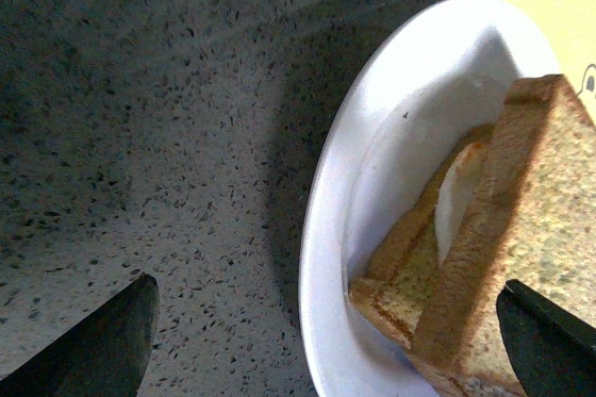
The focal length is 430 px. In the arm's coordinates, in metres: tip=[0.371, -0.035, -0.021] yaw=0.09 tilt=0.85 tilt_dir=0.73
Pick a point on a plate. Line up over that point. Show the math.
Plate: at (321, 260)
Spot straight below the gripper: (205, 256)
Offset right in the picture ≈ 0.028 m
Offset up in the picture ≈ 0.000 m
Picture right, in the arm's axes = (cos(yaw), sin(yaw)) = (cos(0.09), sin(0.09)) = (0.996, 0.090)
Picture up, in the arm's axes = (-sin(yaw), cos(yaw)) = (-0.090, 0.996)
Move = offset right × picture right + offset up × picture up = 0.028 × (0.996, 0.090) + 0.000 × (-0.090, 0.996) = (0.028, 0.003) m
Target = tip + move = (0.371, -0.035) + (0.028, 0.003) = (0.399, -0.032) m
Distance to move = √(0.028² + 0.003²) = 0.028 m
Lined up already (within 0.02 m)? 0.028 ≥ 0.02, so no
